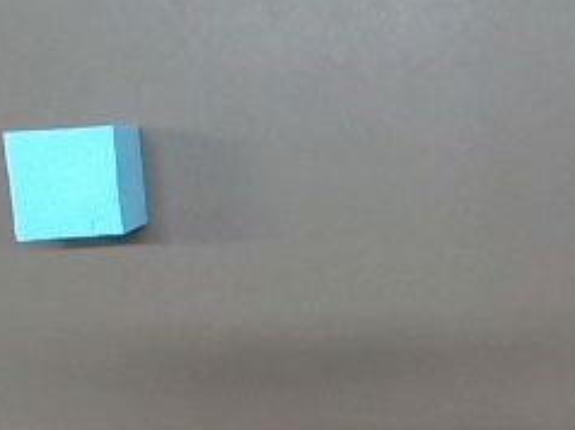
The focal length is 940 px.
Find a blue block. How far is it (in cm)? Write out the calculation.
Position in the image: (78, 179)
Edge pixels: (11, 187), (141, 179)
Apparent span = sqrt((141 - 11)^2 + (187 - 179)^2) = 130 px
Physical span ≈ 7.1 cm
Distance from the camera = focal length * physical span / apparent span = 940 * 7.1 / 130 = 51.3 cm
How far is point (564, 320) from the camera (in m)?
0.574
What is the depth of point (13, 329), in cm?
58.3
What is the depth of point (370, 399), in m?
0.586
